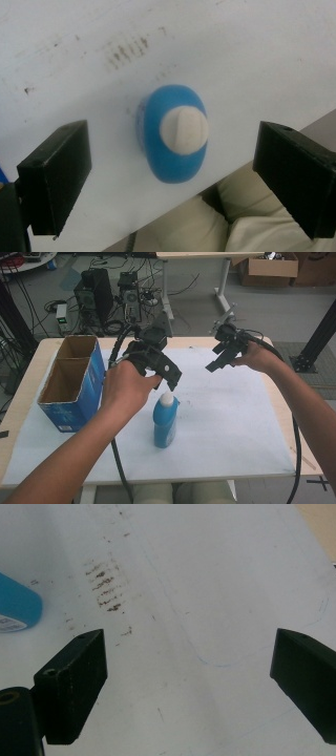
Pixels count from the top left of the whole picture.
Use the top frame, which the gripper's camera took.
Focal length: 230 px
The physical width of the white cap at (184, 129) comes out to 3.2 centimetres.
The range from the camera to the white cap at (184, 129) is 14.4 centimetres.
